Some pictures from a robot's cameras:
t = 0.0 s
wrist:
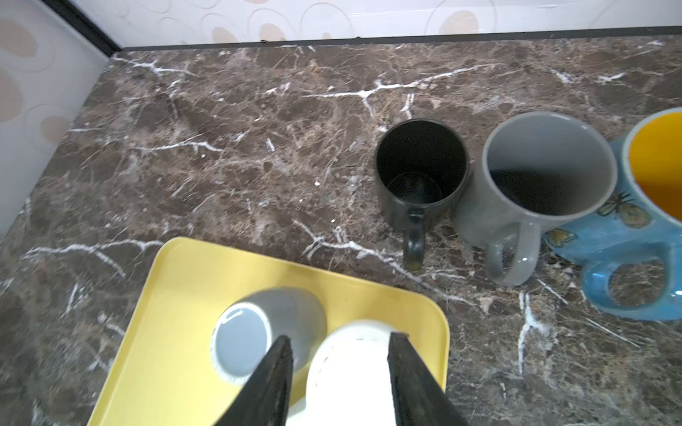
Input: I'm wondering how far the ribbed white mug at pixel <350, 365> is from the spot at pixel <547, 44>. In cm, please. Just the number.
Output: 44.5
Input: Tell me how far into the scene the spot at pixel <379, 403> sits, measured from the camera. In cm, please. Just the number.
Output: 16.4
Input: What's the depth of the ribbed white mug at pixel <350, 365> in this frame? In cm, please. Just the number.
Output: 17.3
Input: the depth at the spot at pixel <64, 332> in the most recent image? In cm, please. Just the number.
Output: 34.1
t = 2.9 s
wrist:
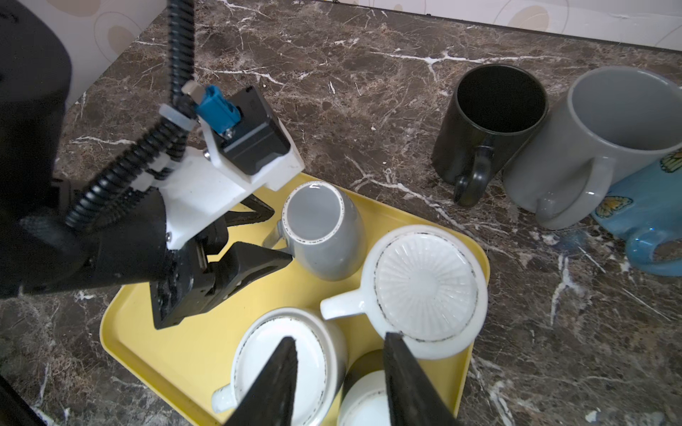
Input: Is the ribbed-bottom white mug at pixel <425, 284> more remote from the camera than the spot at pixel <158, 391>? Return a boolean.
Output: false
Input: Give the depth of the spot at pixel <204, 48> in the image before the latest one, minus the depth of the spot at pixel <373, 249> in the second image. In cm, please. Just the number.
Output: 28.9
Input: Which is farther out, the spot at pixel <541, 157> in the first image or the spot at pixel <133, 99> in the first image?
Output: spot at pixel <133, 99> in the first image
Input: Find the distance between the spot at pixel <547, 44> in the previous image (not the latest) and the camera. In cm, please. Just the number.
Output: 32.3
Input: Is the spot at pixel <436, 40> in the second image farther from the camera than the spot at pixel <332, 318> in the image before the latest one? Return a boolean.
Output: true
